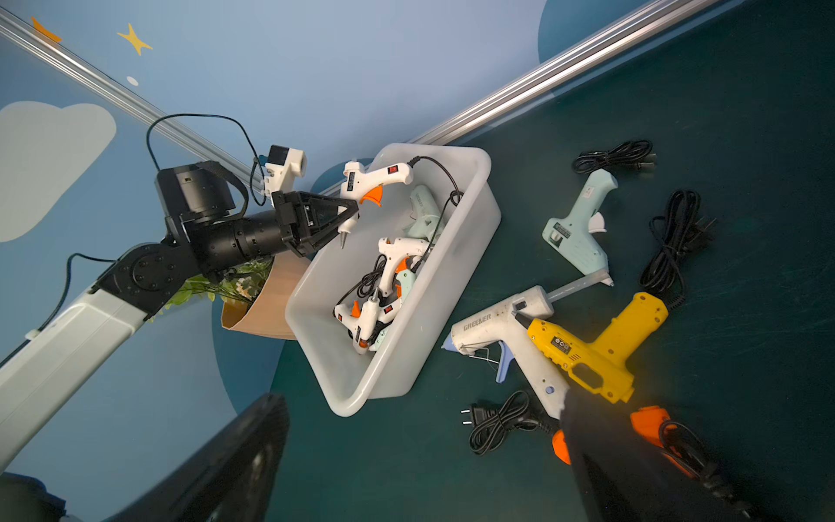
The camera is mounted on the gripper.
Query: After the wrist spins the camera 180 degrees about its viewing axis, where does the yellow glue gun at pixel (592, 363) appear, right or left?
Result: Left
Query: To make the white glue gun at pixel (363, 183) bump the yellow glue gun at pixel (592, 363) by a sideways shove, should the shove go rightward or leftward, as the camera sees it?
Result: Rightward
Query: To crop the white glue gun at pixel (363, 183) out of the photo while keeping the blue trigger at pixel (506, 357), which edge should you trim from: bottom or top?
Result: Top
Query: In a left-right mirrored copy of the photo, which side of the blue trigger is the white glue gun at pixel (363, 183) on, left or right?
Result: Right
